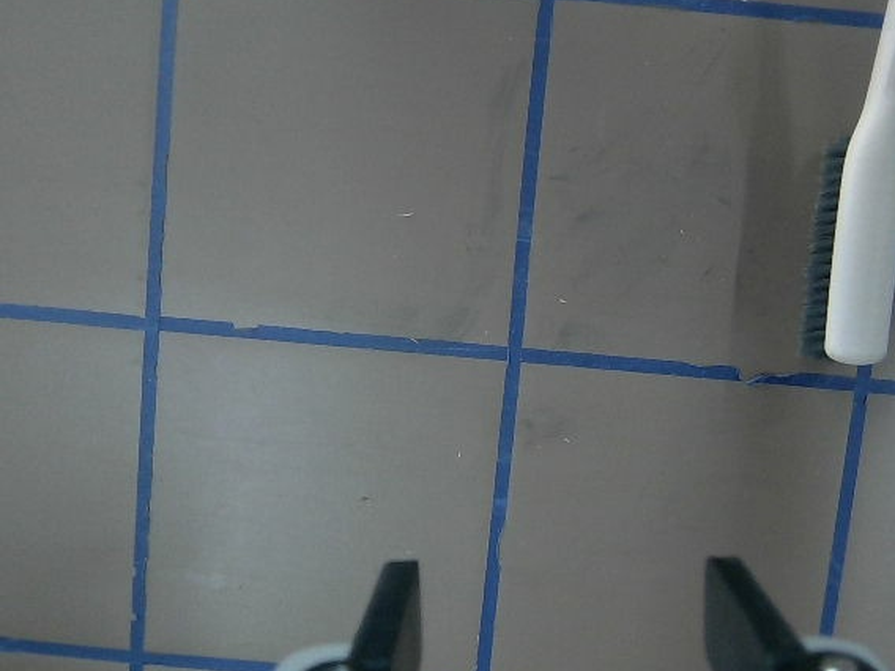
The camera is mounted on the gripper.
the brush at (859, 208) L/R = Right
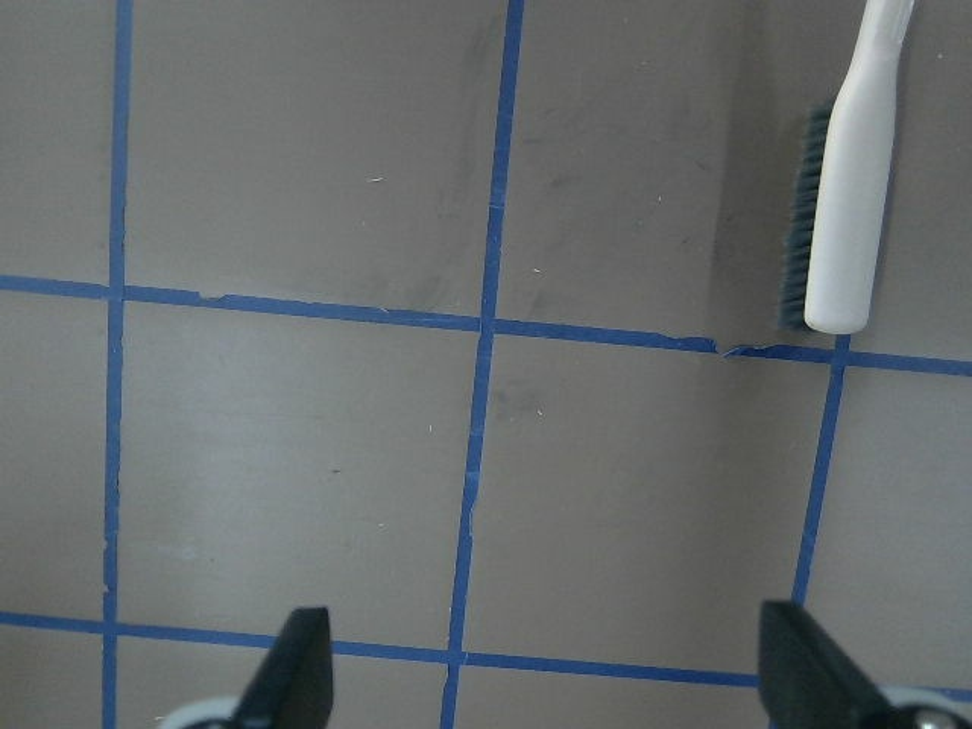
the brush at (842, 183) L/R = Right
